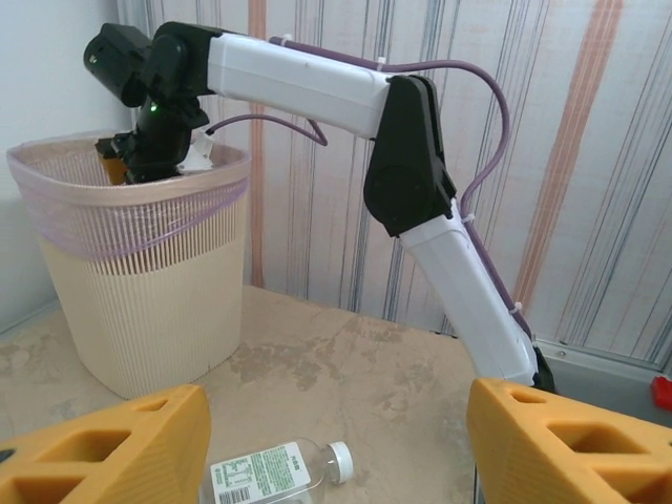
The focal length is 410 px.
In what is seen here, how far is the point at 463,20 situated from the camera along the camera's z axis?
595 millimetres

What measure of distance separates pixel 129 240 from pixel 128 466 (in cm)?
41.3

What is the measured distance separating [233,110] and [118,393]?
1.719ft

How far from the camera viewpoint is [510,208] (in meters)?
0.67

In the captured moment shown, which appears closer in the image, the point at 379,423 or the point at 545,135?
the point at 379,423

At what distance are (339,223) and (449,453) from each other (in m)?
0.44

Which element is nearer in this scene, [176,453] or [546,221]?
[176,453]

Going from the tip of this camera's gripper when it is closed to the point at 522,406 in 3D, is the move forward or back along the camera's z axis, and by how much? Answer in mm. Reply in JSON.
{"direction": "back", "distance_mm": 19}

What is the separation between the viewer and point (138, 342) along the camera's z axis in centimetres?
49.4

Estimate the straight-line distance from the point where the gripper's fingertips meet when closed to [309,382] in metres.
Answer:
0.53

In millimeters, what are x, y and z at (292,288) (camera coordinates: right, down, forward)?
(-85, 84, 885)

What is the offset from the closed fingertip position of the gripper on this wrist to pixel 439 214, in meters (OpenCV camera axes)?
(0.093, -0.064, 0.263)

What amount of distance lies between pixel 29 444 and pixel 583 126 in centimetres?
70.5

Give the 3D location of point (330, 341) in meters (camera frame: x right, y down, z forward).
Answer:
(-0.003, 0.154, 0.682)

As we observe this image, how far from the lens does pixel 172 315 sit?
50.2 centimetres

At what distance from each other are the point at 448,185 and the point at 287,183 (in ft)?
1.46

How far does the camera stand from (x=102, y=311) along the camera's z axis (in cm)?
47.1

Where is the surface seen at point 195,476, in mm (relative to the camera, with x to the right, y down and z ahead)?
(-29, 48, 87)

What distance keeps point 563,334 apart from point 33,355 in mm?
860

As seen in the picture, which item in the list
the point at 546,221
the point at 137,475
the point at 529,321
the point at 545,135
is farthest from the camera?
the point at 529,321

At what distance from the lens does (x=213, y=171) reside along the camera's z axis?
46.6 cm

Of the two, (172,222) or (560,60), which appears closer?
(172,222)

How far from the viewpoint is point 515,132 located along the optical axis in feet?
2.06

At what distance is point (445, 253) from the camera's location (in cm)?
37.2

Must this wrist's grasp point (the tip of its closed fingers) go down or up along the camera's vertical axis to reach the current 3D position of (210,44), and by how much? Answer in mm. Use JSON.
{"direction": "up", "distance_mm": 218}

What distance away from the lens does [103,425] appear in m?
0.07

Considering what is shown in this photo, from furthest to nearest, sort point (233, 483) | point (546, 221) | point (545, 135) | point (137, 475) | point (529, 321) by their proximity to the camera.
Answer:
point (529, 321)
point (546, 221)
point (545, 135)
point (233, 483)
point (137, 475)
